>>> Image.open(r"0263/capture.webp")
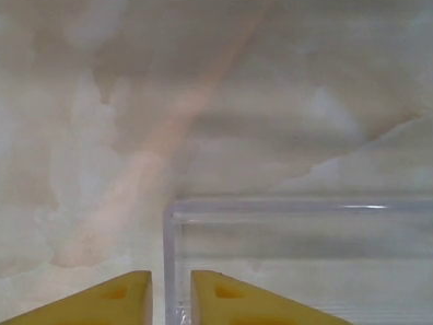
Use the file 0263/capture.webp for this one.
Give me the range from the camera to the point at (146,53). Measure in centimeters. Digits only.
14.8

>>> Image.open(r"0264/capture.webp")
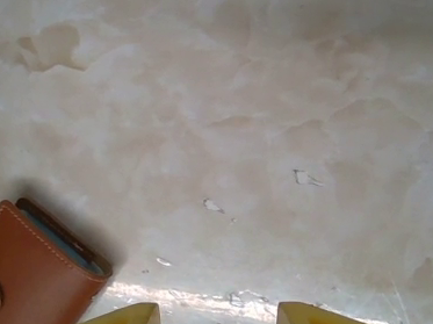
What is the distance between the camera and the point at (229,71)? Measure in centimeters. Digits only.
24.1

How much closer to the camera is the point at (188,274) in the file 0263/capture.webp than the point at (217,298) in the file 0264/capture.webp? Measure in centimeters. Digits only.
9.2

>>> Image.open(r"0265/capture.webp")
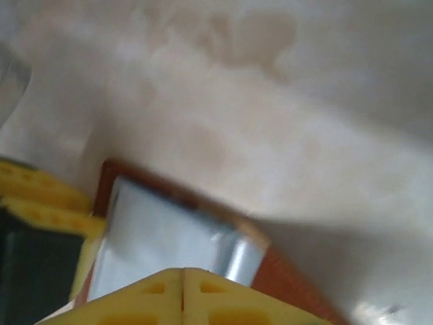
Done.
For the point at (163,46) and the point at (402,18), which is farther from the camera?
point at (163,46)

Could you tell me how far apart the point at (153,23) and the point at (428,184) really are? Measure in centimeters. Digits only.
13.7

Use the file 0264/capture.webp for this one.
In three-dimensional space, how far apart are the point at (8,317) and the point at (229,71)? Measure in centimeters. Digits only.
18.5

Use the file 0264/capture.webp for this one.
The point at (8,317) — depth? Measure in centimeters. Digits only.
25.8

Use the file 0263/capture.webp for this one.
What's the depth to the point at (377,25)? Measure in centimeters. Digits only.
15.2

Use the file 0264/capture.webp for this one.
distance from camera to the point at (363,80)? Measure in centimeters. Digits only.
22.7

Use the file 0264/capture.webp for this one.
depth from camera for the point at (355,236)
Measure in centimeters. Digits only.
23.7

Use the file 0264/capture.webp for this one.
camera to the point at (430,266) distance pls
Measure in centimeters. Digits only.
23.1

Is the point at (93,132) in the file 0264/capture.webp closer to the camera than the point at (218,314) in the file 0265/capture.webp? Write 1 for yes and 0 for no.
0

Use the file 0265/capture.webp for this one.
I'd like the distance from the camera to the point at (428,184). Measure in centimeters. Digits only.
15.0

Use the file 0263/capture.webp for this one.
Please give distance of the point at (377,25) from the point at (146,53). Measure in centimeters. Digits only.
8.1

